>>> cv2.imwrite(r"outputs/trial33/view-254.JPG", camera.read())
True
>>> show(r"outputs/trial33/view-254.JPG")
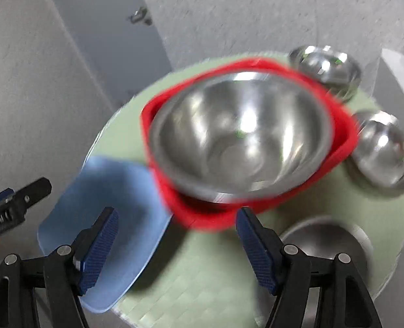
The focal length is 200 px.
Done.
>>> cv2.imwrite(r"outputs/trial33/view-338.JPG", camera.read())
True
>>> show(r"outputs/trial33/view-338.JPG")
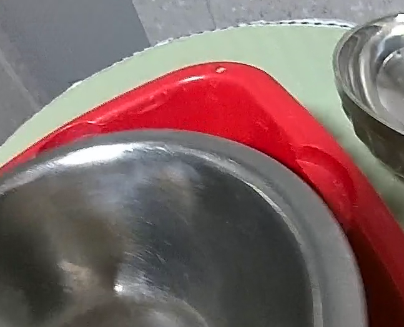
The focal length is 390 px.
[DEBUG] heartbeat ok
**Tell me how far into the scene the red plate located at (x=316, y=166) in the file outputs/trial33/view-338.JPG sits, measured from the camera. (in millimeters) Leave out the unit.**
133

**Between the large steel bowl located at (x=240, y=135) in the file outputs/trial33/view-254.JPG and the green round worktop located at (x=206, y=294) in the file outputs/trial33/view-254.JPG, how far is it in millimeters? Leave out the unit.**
201

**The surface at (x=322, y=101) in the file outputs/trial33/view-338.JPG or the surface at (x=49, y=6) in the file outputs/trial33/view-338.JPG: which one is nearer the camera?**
surface at (x=322, y=101) in the file outputs/trial33/view-338.JPG

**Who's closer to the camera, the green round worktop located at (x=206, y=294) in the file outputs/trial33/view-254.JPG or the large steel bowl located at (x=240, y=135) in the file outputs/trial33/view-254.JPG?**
green round worktop

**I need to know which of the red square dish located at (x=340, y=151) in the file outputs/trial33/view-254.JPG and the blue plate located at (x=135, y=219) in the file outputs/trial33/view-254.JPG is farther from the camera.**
blue plate

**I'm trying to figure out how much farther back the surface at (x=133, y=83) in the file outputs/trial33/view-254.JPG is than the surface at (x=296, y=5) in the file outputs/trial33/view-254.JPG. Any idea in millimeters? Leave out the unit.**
881

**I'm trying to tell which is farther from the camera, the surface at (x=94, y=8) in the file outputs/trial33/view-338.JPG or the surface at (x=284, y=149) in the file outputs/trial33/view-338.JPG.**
surface at (x=94, y=8) in the file outputs/trial33/view-338.JPG

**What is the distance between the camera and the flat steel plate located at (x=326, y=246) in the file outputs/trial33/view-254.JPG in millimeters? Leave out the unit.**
153

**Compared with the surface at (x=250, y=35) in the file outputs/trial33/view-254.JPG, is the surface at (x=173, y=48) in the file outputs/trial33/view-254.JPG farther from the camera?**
Yes.

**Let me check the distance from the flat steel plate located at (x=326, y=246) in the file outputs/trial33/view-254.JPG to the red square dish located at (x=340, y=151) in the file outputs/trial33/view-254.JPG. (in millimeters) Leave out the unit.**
90

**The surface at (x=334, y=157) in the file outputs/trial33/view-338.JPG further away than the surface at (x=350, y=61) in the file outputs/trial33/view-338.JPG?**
No.

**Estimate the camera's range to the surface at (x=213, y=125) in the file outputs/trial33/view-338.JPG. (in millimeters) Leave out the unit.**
209

